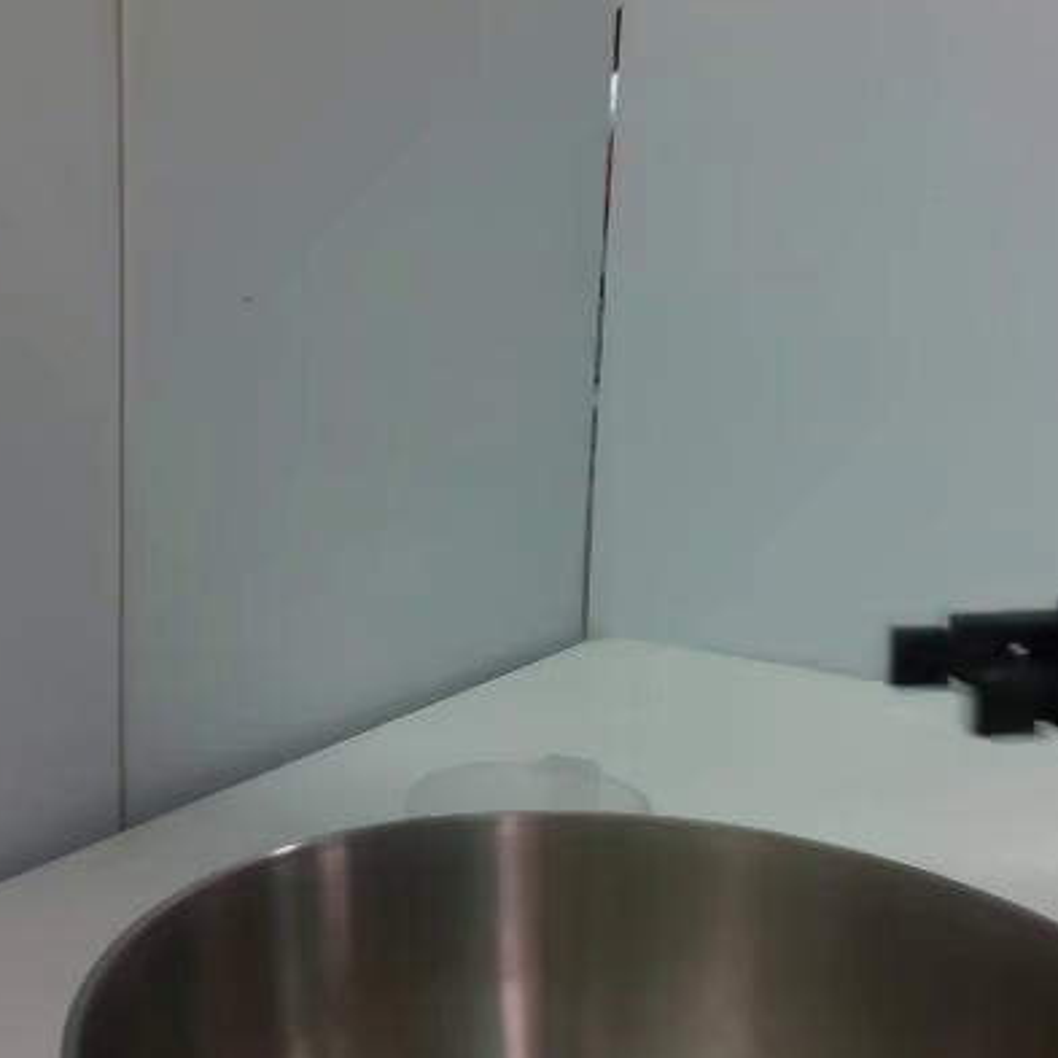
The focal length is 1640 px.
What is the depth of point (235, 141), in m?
0.67
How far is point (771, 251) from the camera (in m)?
0.90
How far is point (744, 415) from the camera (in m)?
0.92
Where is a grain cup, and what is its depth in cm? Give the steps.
Position in the image: (526, 787)
Opposite edges: (409, 787), (625, 782)
Span in the image = √((625 - 409)² + (787 - 782)²) = 216 px
Physical span ≈ 9.5 cm
Distance = focal length · physical span / span in the image = 1640 · 9.5 / 216 = 72.1 cm
